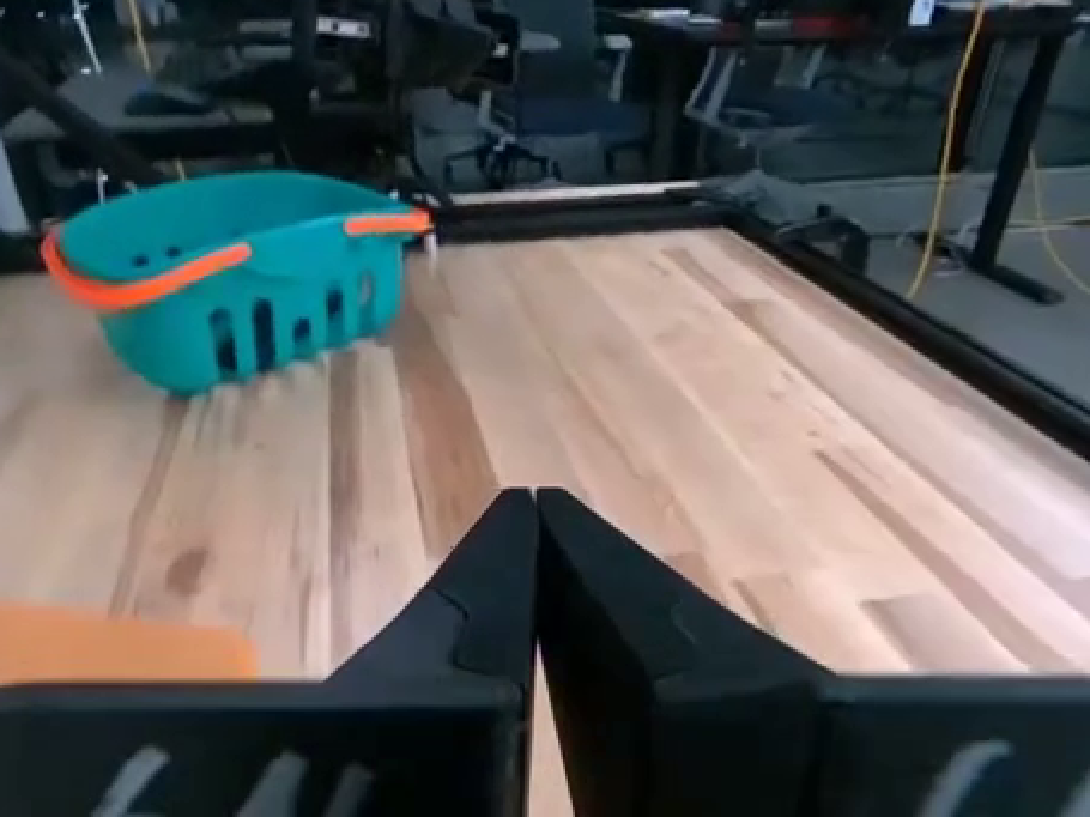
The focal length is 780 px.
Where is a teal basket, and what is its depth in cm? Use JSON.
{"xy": [231, 267], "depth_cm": 45.6}
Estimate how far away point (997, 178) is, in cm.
299.2
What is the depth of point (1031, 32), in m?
2.414
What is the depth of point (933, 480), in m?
0.410
